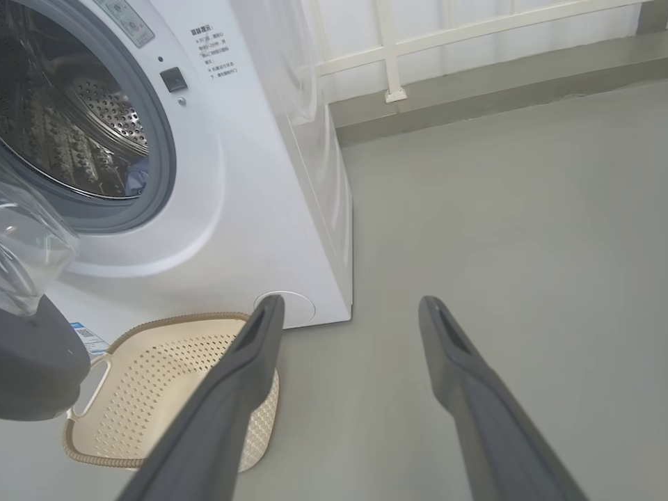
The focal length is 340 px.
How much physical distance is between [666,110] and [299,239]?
1097 millimetres

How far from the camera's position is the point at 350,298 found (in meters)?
0.656

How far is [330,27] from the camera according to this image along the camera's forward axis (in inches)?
46.48

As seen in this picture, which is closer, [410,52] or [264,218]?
[264,218]

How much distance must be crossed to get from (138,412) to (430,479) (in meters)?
0.510

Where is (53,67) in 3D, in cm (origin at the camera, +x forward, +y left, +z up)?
(70.3, 56.2, 36.7)

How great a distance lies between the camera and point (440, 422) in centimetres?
48.2

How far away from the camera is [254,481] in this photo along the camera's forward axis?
48.8cm

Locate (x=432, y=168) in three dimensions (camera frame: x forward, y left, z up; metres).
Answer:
(0.994, -0.279, 0.232)

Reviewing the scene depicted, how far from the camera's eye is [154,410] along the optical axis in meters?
0.624

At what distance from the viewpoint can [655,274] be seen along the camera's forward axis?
0.563 meters

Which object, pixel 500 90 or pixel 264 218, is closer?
pixel 264 218

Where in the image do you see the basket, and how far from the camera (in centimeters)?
[175, 376], 66.3 centimeters

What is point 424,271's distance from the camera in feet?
2.332

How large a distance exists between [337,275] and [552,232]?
46.9 cm

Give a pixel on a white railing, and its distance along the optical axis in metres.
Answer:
[391,49], 1.165 metres

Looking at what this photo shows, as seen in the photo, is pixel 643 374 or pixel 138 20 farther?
pixel 643 374

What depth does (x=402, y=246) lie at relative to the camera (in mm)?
785

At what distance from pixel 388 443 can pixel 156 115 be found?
1.741ft
